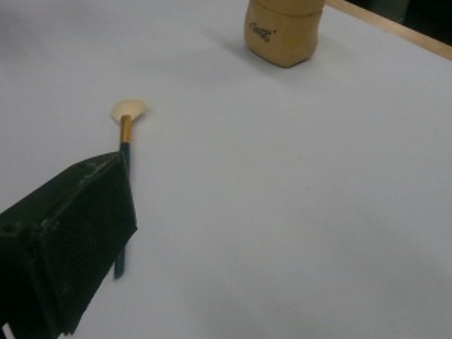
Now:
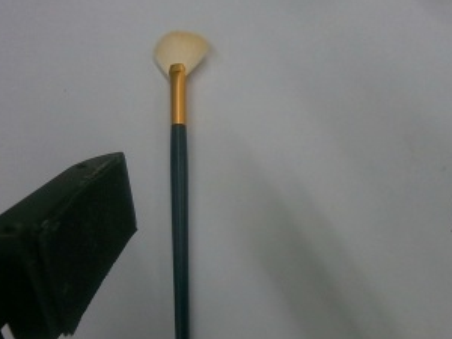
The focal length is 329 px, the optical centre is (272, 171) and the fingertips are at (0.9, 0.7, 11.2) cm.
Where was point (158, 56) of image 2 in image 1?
[113, 112]
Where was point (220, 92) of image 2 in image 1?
[154, 130]
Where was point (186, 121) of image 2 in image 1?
[130, 146]
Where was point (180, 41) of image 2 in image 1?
[129, 103]
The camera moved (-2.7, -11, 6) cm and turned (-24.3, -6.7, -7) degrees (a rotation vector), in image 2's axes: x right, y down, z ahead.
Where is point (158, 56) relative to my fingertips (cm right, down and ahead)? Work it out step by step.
Match in image 1: (113, 112)
Lens distortion: small
Corrected for the turn = (113, 112) rotated by (24.3, 6.7, 7) degrees = (151, -68)
Disparity in y = -68 - 56 = -124 px
Pixels from centre = -68 - 171 = -239 px
Depth = (focal length · move down - pixels from centre · move ahead) / disparity = (329 · (-11) - (-239) · 6) / (-124) = (-3619 - (-1434)) / (-124) = -2185 / (-124) = 17.6 cm
Right of the camera = (x - centre x) · depth / focal length = (158 - 272) · 17.6 / 329 = -6.1 cm
Down from the camera = (y - centre y) · depth / focal length = (56 - 171) · 17.6 / 329 = -6.2 cm
Offset = (right, down, depth) - fingertips = (-6.1, -6.2, 17.6) - (0.9, 0.7, 11.2) = (-7.0, -6.9, 6.4) cm
Would closing now pinch that exact spot? no
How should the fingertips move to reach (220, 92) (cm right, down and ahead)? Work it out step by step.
Match in image 1: (154, 130)
Lens distortion: small
Corrected for the turn = (154, 130) rotated by (24.3, 6.7, 7) degrees = (196, -40)
Disparity in y = -40 - 92 = -132 px
Pixels from centre = -40 - 171 = -211 px
Depth = (focal length · move down - pixels from centre · move ahead) / disparity = (329 · (-11) - (-211) · 6) / (-132) = (-3619 - (-1266)) / (-132) = -2353 / (-132) = 17.8 cm
Right of the camera = (x - centre x) · depth / focal length = (220 - 272) · 17.8 / 329 = -2.8 cm
Down from the camera = (y - centre y) · depth / focal length = (92 - 171) · 17.8 / 329 = -4.3 cm
Offset = (right, down, depth) - fingertips = (-2.8, -4.3, 17.8) - (0.9, 0.7, 11.2) = (-3.7, -5.0, 6.6) cm
Would closing now pinch that exact spot? no
